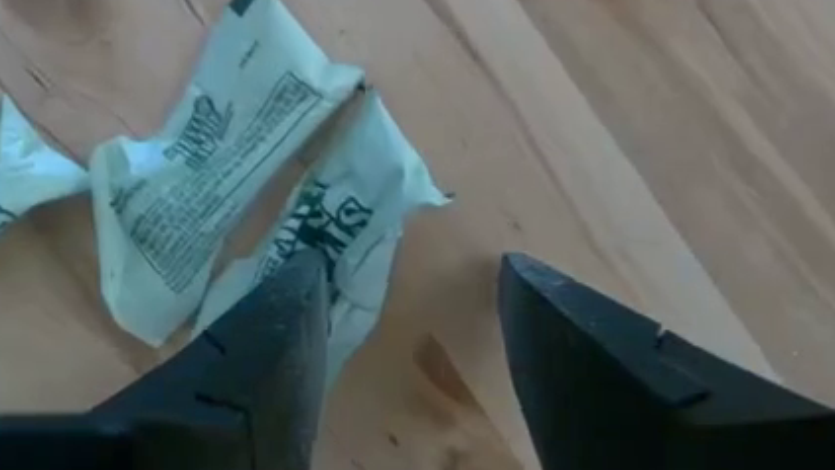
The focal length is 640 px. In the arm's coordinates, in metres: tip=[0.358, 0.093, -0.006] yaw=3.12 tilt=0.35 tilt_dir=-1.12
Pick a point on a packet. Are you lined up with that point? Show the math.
Packet: pixel (354, 204)
Spot straight below the gripper: (425, 269)
Error right in the picture ≈ -0.012 m
Error up in the picture ≈ 0.012 m
Picture right, in the arm's axes = (cos(yaw), sin(yaw)) = (cos(3.12), sin(3.12)) = (-1.000, 0.022)
Picture up, in the arm's axes = (-sin(yaw), cos(yaw)) = (-0.022, -1.000)
Move = error right × picture right + error up × picture up = -0.012 × (-1.000, 0.022) + 0.012 × (-0.022, -1.000) = (0.012, -0.012) m
Target = tip + move = (0.358, 0.093) + (0.012, -0.012) = (0.370, 0.081) m
Distance to move = √(0.012² + (-0.012)²) = 0.017 m
Lined up (within 0.02 m)? 0.017 < 0.02, so yes
